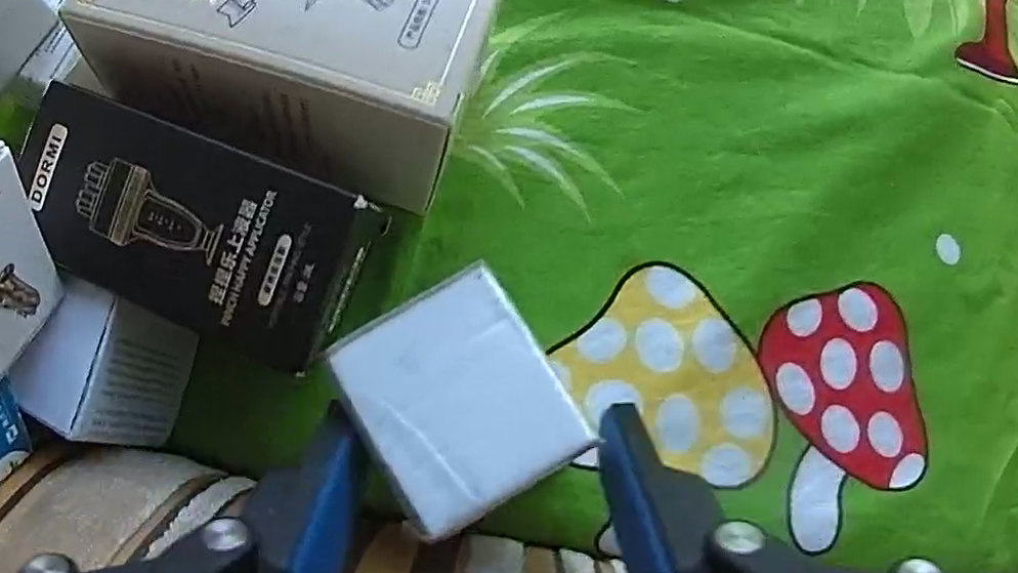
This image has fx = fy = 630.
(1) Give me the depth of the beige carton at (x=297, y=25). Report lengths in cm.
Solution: 11.9 cm
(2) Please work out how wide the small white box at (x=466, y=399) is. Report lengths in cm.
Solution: 3.5 cm
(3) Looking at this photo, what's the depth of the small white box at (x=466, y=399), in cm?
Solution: 10.6 cm
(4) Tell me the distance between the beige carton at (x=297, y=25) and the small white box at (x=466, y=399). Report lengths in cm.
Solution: 8.1 cm
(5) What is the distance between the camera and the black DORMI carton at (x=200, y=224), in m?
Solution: 0.117 m
